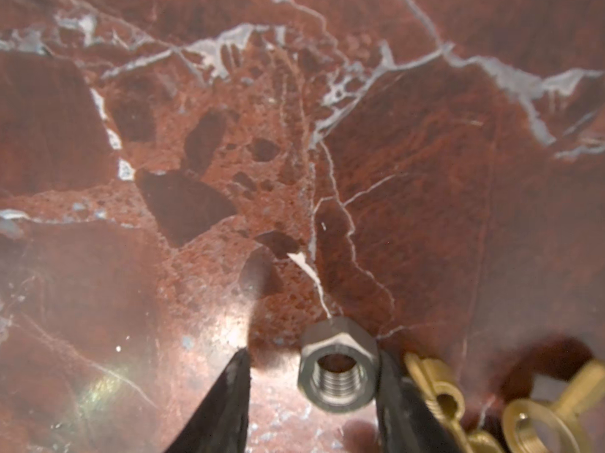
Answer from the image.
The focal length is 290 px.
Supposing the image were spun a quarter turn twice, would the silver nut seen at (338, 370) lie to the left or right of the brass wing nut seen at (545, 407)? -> right
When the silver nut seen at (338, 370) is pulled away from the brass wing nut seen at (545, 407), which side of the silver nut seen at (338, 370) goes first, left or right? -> left
